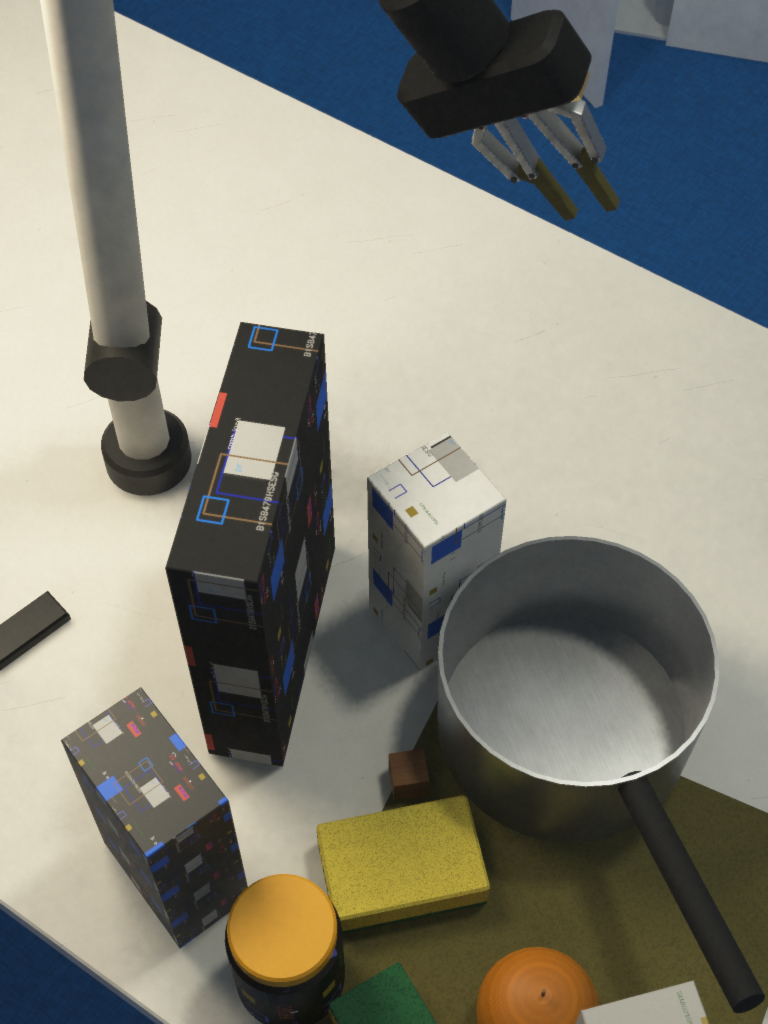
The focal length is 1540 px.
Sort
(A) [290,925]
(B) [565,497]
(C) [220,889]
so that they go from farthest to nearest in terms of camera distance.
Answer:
(B) [565,497] > (C) [220,889] > (A) [290,925]

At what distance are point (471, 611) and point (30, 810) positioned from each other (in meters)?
0.365

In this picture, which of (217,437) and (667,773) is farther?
(667,773)

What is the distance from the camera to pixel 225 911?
110.9 centimetres

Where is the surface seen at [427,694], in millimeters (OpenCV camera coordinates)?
(34, 143, 1211)

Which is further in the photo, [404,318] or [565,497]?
[404,318]

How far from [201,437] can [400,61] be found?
144.8 cm

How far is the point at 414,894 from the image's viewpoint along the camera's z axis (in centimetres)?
108.7

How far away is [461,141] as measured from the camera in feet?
8.198

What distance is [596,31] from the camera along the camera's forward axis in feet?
7.976

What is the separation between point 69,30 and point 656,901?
0.716 metres

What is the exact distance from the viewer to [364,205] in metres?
1.494

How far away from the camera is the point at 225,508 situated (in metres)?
0.971

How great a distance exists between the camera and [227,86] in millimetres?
1584

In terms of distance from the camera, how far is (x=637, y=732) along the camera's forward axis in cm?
118.7

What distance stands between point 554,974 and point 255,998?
19.8 centimetres

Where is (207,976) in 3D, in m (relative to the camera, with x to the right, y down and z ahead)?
(-0.125, 0.329, 1.092)
